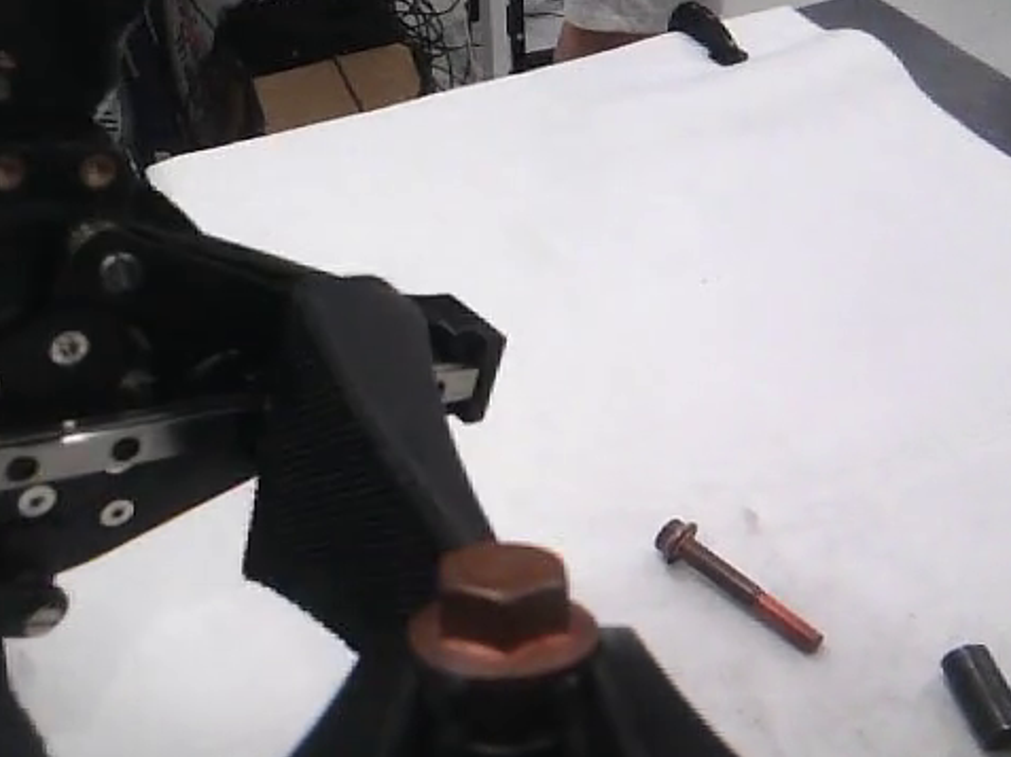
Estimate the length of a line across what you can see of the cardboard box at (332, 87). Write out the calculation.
True span ≈ 29.7 cm
Edges: (261, 105), (415, 68)
Span in pixels = √((415 - 261)² + (105 - 68)²) = 158 px
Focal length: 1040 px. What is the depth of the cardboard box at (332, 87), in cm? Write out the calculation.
Depth = focal length · true span / span in pixels = 1040 · 29.7 / 158 = 195.5 cm
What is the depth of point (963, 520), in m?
0.443
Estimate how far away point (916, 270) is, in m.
0.562
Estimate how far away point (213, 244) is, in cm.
16.9
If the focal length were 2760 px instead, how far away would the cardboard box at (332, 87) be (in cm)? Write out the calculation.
Depth = focal length · true span / span in pixels = 2760 · 29.7 / 158 = 518.8 cm
